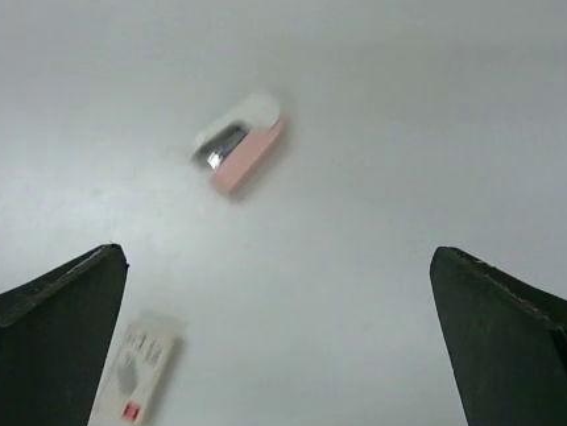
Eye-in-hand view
Q1. Pixel (248, 314) is how far from the camera?
a) 24.3 cm
b) 48.5 cm
c) 17.2 cm
d) 34.3 cm
A1. d

Q2. how far away is pixel (37, 15) from the camera in this shot
a) 38.9 cm
b) 27.8 cm
A2. a

Q3. depth of pixel (315, 185)
a) 23.1 cm
b) 36.3 cm
A3. b

